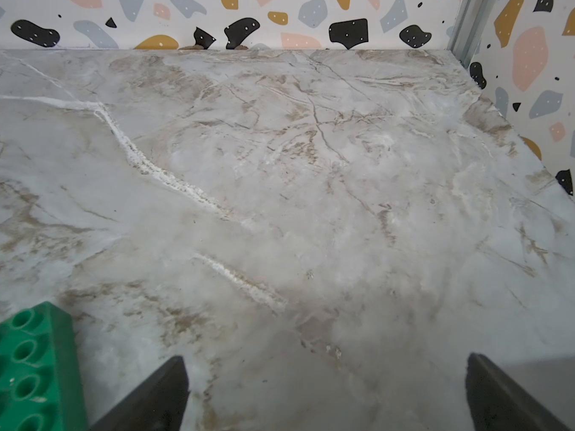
Q1. Find the gripper displacement, left-right and up-down in the camera view, that aligns it with the long green brick at (x=24, y=408).
A1. The planar move that aligns the end effector with the long green brick at (x=24, y=408) is 0.125m left and 0.033m down.

Q2. tcp to the long green brick at (x=24, y=408) along the approach axis, how far
A2. Looking down the gripper's axis, the fingertips are behind the long green brick at (x=24, y=408) by 0.007m.

